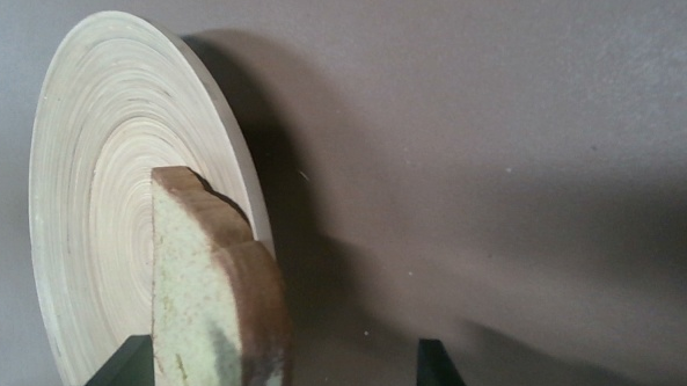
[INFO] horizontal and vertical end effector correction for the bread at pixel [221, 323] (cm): left: 2.5, up: 1.0
